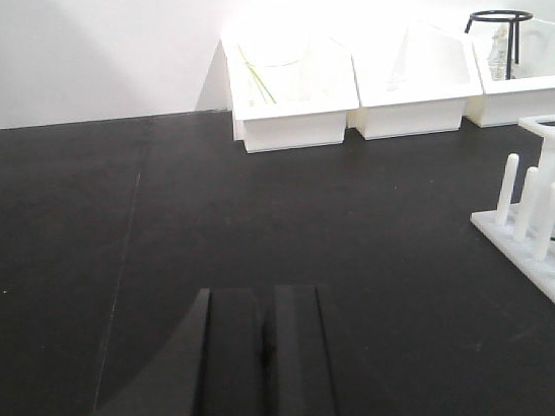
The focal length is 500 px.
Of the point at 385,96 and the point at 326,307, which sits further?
the point at 385,96

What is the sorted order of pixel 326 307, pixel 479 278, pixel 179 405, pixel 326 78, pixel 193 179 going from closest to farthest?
1. pixel 179 405
2. pixel 326 307
3. pixel 479 278
4. pixel 193 179
5. pixel 326 78

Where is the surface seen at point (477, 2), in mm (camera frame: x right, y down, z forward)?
(322, -332, 816)

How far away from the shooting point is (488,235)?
44.6 centimetres

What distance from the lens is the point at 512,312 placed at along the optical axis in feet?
1.199

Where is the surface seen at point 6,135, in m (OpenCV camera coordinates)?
(-0.420, -0.113, 0.762)

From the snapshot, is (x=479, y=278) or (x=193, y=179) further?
(x=193, y=179)

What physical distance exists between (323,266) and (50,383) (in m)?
0.221

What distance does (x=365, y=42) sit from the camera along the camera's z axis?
0.805m

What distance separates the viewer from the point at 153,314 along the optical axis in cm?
38.2

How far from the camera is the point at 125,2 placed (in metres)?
0.733

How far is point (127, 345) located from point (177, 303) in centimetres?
5.2

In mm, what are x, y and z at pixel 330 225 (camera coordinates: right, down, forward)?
(51, 17, 482)

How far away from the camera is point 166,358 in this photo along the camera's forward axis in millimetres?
87

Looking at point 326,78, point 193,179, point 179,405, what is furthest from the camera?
point 326,78

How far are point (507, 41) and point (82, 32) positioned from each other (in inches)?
23.92

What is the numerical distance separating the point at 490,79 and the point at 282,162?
28.3 cm

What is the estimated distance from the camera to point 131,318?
14.92 inches

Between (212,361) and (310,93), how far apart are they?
2.342ft

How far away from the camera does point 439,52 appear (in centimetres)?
70.4

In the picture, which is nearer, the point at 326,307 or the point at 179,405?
the point at 179,405

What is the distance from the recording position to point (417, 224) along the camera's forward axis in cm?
47.6

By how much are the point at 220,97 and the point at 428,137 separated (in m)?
0.344
